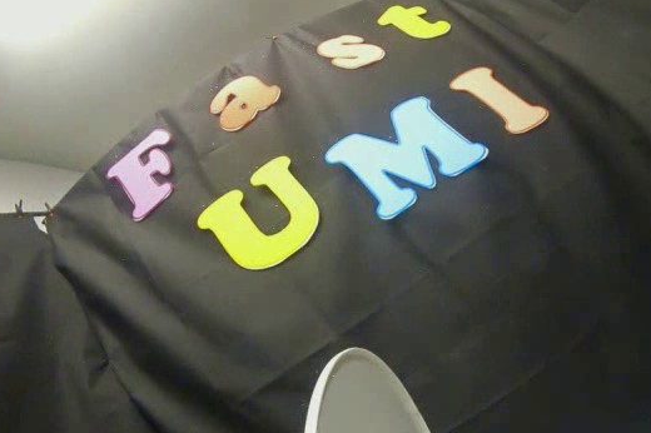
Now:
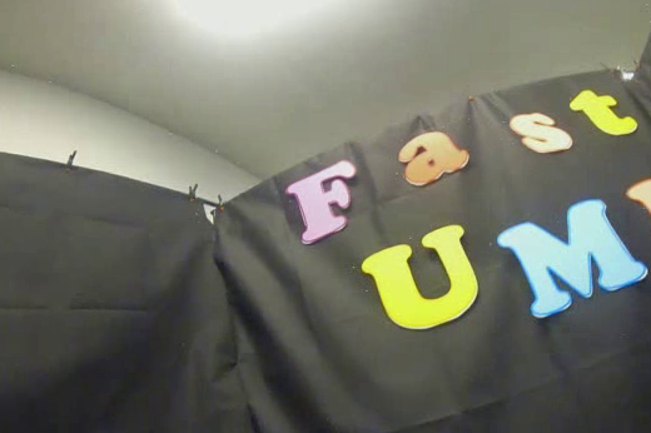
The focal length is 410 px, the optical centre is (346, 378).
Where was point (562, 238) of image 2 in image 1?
[391, 139]
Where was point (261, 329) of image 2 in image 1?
[117, 319]
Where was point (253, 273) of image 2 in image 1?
[92, 266]
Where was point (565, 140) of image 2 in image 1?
[376, 53]
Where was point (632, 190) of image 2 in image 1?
[455, 82]
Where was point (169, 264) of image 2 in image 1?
[12, 288]
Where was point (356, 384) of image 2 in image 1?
[227, 343]
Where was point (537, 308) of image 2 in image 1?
[383, 211]
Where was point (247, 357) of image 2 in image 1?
[115, 351]
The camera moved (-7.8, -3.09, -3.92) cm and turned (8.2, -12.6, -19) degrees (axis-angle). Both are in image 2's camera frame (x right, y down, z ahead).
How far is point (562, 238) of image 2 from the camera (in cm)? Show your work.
In image 1: (391, 139)
Lens distortion: too large to triangulate
Estimated depth ≈ 91.7 cm
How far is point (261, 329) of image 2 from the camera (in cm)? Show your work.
In image 1: (117, 319)
Lens distortion: too large to triangulate
Estimated depth ≈ 116.4 cm
